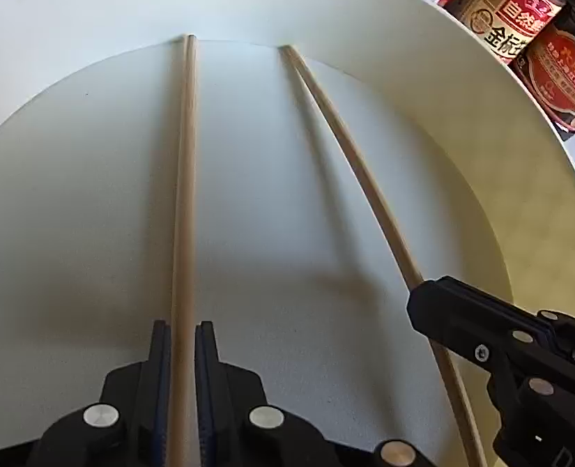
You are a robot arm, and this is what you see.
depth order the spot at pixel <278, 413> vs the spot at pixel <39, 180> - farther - The spot at pixel <39, 180>
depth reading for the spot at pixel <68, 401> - 4.6in
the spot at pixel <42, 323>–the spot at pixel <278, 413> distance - 3.5in
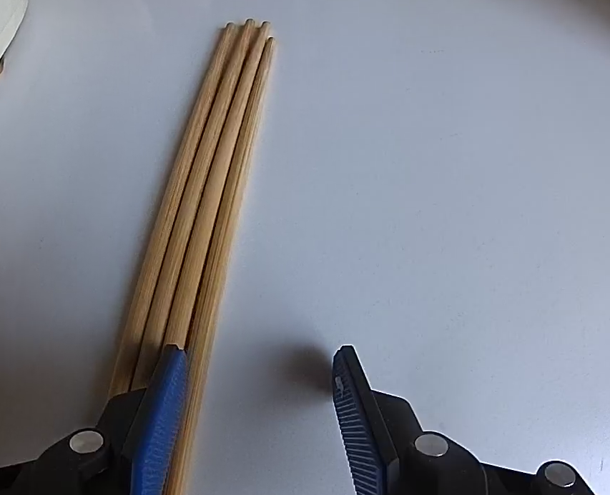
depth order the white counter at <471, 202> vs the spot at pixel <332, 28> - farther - The spot at pixel <332, 28>
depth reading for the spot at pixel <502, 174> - 6.3in
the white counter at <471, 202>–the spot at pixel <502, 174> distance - 0.8in
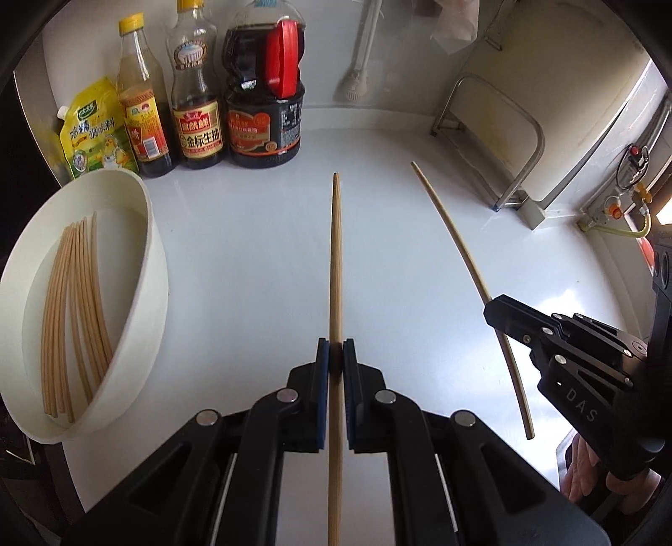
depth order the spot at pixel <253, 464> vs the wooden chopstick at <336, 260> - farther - The wooden chopstick at <336, 260>
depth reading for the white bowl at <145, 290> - 5.6in
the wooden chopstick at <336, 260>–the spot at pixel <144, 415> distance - 8.6in
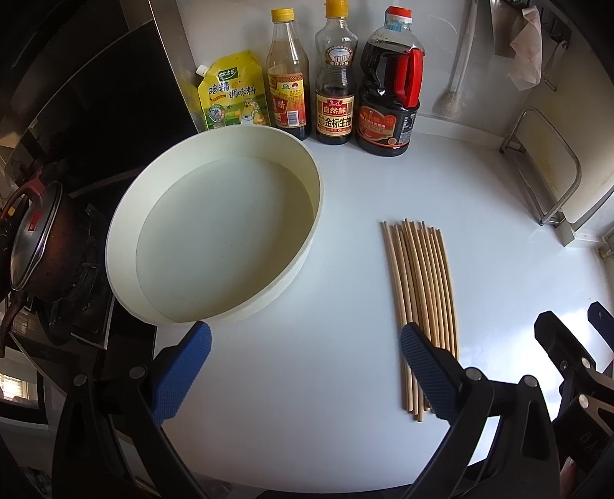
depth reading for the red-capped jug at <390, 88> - 10.5in
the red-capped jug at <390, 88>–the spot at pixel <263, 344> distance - 15.2in
